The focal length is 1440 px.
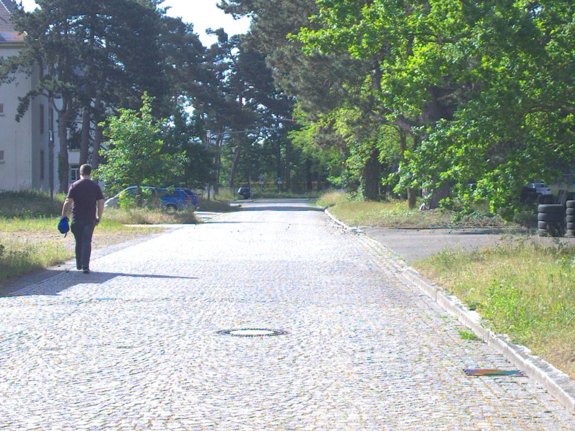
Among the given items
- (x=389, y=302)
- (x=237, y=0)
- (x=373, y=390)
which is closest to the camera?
(x=373, y=390)

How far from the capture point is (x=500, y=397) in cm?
1062

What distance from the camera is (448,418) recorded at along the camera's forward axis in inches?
379

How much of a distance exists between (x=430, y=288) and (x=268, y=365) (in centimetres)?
989

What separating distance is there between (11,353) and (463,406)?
16.2 feet

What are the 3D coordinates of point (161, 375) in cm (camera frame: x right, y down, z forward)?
(-103, 129, 1165)

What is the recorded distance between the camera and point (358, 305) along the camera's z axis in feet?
60.7

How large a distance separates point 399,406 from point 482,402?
68 centimetres

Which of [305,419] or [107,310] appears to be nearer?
[305,419]

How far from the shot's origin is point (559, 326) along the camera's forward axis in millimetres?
13366

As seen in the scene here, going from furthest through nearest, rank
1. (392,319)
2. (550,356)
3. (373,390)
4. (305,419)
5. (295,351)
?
(392,319) > (295,351) > (550,356) > (373,390) > (305,419)

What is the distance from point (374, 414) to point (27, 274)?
554 inches

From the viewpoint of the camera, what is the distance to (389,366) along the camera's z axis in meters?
12.4

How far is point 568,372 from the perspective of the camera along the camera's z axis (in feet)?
36.8

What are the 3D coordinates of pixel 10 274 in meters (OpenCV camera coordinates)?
(-4.19, 0.89, 21.70)

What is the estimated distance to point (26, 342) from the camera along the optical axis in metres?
13.9

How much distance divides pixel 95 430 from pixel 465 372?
407cm

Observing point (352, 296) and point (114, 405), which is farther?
point (352, 296)

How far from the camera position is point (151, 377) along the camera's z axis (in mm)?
11634

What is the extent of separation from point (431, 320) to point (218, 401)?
22.7 ft

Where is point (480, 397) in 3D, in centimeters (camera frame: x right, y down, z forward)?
(141, 132, 1058)

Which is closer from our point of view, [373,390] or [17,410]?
[17,410]

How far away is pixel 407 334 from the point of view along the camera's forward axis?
1507 centimetres
